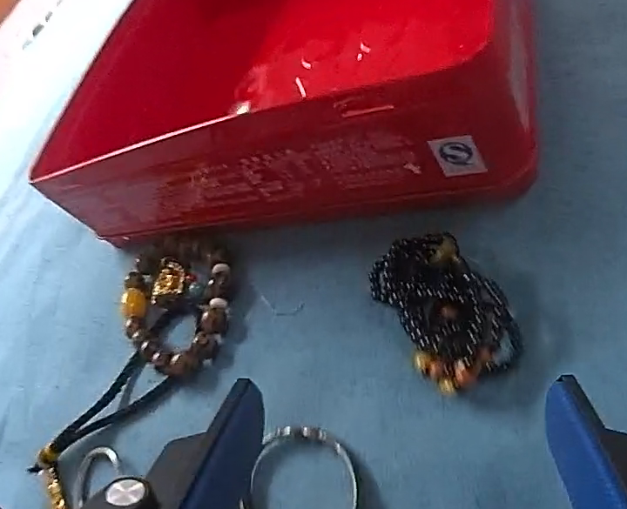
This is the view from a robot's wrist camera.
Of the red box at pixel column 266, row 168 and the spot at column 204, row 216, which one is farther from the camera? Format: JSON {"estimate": "spot at column 204, row 216"}
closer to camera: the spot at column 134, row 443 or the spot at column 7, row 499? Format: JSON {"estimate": "spot at column 134, row 443"}
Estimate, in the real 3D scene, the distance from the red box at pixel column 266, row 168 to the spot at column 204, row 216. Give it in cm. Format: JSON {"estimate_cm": 5.6}
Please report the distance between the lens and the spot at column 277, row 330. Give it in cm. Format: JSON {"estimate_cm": 21.5}
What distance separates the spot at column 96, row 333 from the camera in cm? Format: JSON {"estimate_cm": 27.8}
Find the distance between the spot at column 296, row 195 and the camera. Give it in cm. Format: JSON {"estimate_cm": 21.3}
